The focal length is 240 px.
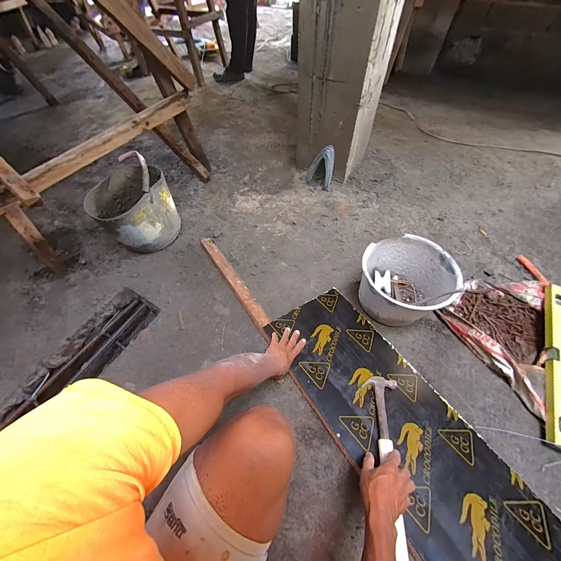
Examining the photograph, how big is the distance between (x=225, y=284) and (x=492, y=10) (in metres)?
2.639

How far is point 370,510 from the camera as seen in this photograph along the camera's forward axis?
0.435 m

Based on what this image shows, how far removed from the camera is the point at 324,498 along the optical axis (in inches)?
22.99

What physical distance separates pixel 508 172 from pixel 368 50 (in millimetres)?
999

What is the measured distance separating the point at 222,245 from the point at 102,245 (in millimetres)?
539

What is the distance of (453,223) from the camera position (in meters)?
1.082

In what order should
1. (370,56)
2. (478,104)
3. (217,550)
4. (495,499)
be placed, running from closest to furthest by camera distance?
(217,550) < (495,499) < (370,56) < (478,104)

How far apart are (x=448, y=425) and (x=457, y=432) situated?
0.023 metres

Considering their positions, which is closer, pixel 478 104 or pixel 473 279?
pixel 473 279

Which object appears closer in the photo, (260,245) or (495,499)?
(495,499)

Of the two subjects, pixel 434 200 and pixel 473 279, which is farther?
pixel 434 200

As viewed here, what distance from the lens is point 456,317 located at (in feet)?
2.622

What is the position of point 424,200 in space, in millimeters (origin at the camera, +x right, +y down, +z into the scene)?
(684, -379, 1158)

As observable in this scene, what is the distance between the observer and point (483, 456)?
2.009ft

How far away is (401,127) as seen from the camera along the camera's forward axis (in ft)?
5.134

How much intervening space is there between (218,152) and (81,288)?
102.8 centimetres

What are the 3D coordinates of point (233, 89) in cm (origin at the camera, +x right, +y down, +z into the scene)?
(-39.1, -158.0, 200.6)

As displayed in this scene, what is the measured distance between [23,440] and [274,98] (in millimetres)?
2268

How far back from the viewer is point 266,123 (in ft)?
5.367

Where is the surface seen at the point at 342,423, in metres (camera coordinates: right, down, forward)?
(0.158, 0.365, 0.620)

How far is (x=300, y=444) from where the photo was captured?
0.647 metres

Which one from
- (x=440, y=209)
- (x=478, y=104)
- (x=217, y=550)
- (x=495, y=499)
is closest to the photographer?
(x=217, y=550)

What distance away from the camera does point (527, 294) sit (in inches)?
32.13
